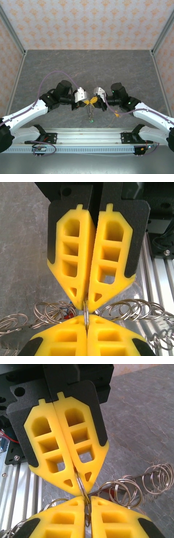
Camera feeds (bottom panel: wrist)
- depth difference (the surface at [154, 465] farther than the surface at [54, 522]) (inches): 8.8
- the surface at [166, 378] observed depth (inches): 20.0
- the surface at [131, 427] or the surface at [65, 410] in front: surface at [65, 410]
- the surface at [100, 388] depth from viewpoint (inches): 5.1
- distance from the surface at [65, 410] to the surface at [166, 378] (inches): 22.6
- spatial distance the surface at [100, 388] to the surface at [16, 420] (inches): 3.2
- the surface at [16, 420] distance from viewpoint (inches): 3.3
